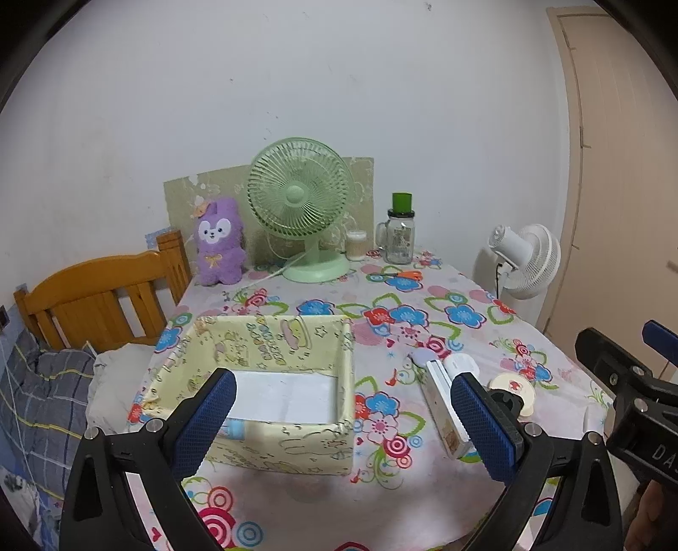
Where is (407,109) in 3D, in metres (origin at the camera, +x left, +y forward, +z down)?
(-0.195, 0.605, -0.551)

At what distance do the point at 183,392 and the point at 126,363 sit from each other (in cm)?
36.7

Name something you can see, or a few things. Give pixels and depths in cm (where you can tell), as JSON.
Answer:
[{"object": "green lid", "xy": [402, 203], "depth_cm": 61.1}, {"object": "yellow patterned fabric box", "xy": [270, 343], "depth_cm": 31.3}, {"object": "small cotton-swab tub", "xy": [356, 246], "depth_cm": 69.8}, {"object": "cream round lid", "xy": [512, 387]}, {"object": "purple plush", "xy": [220, 241], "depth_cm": 57.2}, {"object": "long white box", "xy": [443, 407], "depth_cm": 25.0}]

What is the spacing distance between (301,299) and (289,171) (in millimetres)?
260

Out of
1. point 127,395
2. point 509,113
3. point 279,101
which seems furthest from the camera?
point 509,113

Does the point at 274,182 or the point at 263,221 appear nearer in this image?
the point at 274,182

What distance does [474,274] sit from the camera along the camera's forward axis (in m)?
0.953

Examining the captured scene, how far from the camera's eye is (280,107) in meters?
0.535

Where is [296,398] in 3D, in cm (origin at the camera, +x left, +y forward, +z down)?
(5.5, 30.1, 12.6)

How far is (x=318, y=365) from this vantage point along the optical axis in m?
0.324

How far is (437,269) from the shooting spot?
64.9cm

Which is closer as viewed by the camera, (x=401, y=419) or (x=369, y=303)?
(x=401, y=419)

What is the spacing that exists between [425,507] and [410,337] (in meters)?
0.271

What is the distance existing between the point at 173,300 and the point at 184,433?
2.544ft

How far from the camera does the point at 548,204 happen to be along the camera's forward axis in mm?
888

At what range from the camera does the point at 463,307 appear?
1.589 ft

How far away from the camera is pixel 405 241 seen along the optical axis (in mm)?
651

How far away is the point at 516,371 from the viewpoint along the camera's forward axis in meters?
0.313
